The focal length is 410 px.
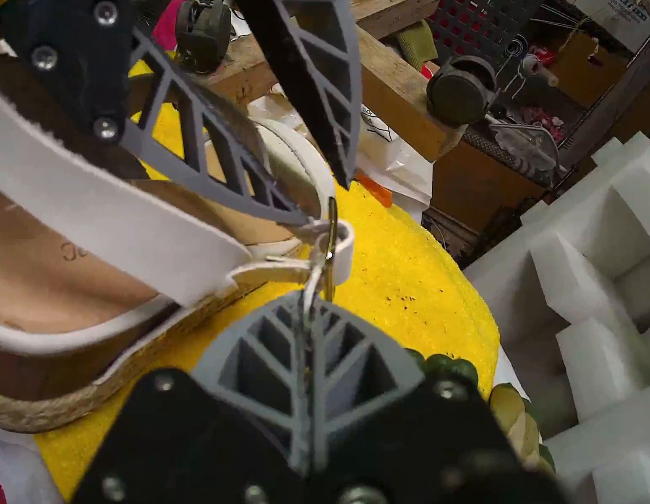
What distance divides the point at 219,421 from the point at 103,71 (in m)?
0.074

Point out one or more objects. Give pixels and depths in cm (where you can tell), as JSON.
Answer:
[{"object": "thin ankle strap", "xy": [311, 285]}, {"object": "yellow towel", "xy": [406, 288], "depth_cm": 28.7}]

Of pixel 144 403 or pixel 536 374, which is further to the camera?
pixel 536 374

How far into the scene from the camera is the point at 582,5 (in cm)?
163.1

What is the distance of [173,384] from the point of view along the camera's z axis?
75mm

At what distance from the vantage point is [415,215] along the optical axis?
477mm

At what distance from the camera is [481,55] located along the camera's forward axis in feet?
2.140

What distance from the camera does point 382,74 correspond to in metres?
0.328

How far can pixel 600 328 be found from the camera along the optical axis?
0.793 m

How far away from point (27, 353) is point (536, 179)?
74.29 inches

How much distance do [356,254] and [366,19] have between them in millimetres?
241

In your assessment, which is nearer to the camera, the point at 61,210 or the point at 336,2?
the point at 61,210

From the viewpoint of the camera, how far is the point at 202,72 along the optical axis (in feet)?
0.979

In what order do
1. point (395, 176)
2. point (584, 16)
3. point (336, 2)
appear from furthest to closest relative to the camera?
1. point (584, 16)
2. point (395, 176)
3. point (336, 2)

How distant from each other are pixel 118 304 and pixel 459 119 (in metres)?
0.271

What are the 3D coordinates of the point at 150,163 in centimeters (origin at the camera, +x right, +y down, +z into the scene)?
(-4.2, -2.1, 9.4)

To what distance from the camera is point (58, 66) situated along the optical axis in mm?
74

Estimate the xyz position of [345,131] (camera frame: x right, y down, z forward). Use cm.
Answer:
(0.7, -3.7, 12.1)
